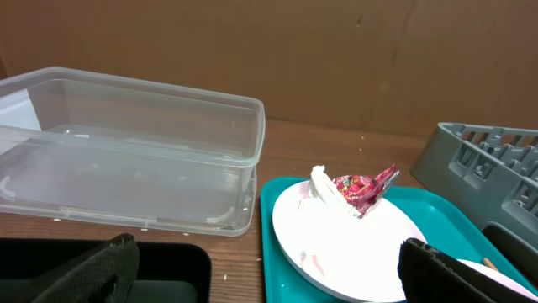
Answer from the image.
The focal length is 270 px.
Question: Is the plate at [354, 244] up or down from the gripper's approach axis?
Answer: down

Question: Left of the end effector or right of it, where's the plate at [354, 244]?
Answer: right

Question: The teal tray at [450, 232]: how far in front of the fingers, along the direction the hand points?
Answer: roughly 22.1 cm

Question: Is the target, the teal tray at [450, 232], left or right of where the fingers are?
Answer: right

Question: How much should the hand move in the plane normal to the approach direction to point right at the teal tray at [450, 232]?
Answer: right: 25.5 cm and down: 19.6 cm

